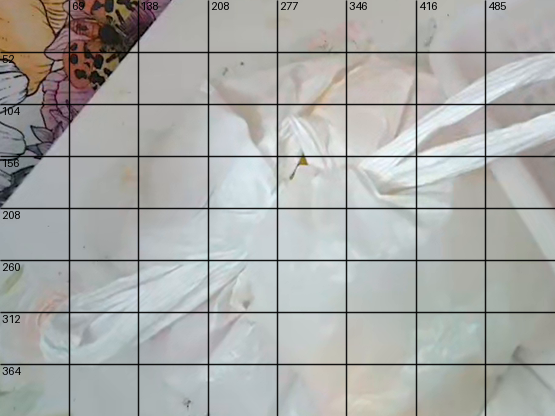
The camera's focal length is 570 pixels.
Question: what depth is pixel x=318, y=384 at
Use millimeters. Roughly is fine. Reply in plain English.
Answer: The depth is 277 mm.

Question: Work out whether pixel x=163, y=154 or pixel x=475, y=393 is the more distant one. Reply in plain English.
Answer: Pixel x=163, y=154, it's more distant.

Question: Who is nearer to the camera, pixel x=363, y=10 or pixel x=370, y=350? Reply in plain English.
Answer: The nearer one is pixel x=370, y=350.

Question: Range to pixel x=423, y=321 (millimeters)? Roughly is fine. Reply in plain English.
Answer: Pixel x=423, y=321 sits about 251 mm away.

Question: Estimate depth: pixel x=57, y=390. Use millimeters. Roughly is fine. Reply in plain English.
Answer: Pixel x=57, y=390 sits about 487 mm away.

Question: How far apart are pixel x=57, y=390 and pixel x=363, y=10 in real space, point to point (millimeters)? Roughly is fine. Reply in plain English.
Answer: That's roughly 407 mm.

